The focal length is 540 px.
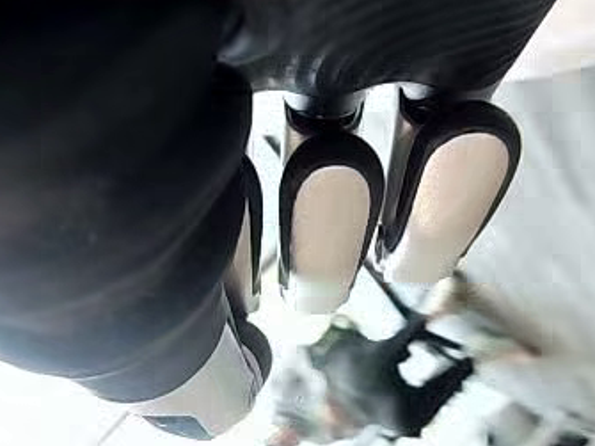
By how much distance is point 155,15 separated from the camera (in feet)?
0.183

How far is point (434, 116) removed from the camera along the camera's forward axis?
8.9 cm

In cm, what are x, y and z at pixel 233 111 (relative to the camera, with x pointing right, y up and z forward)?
(-0.8, 1.4, 6.9)

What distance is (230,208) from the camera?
78mm

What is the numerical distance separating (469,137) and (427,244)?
25 mm

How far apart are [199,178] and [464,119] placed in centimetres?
4.5

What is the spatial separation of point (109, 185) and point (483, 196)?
0.065 meters

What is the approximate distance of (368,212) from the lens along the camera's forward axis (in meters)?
0.094

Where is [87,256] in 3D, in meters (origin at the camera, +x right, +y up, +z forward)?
(-0.024, -0.004, 0.059)

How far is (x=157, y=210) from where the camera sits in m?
0.061

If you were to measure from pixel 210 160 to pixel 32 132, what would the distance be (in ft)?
0.069

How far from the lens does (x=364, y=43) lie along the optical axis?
75mm

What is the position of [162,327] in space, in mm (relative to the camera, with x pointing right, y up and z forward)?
(-19, -15, 73)

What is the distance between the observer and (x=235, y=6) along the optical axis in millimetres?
64

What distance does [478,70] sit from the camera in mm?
82

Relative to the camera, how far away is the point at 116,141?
0.181ft
